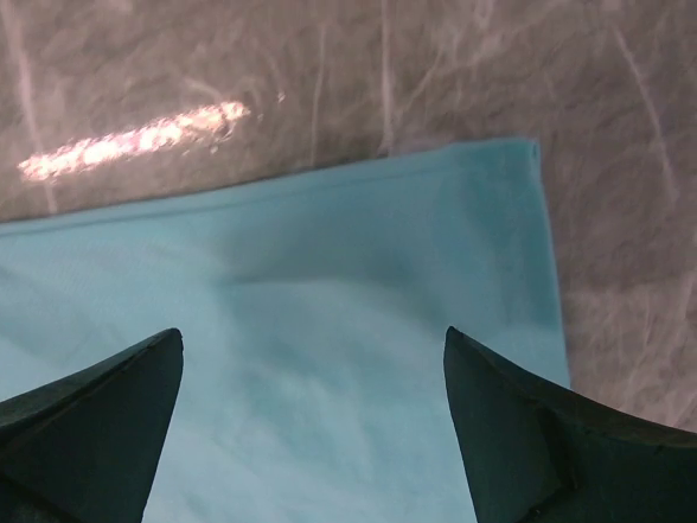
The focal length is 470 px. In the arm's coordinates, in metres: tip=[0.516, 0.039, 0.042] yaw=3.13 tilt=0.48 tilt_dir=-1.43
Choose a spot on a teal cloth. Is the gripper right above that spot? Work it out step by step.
Teal cloth: at (313, 289)
Where the gripper would land: (318, 306)
Gap right in the picture ≈ -0.001 m
Gap up in the picture ≈ 0.007 m
Picture right, in the arm's axes = (cos(yaw), sin(yaw)) = (cos(3.13), sin(3.13)) = (-1.000, 0.012)
Picture up, in the arm's axes = (-sin(yaw), cos(yaw)) = (-0.012, -1.000)
Move = gap right × picture right + gap up × picture up = -0.001 × (-1.000, 0.012) + 0.007 × (-0.012, -1.000) = (0.001, -0.007) m
Target = tip + move = (0.516, 0.039) + (0.001, -0.007) = (0.517, 0.032) m
Length of the move = √(0.001² + (-0.007)²) = 0.007 m
Lined up (within 0.02 m)? 0.007 < 0.02, so yes
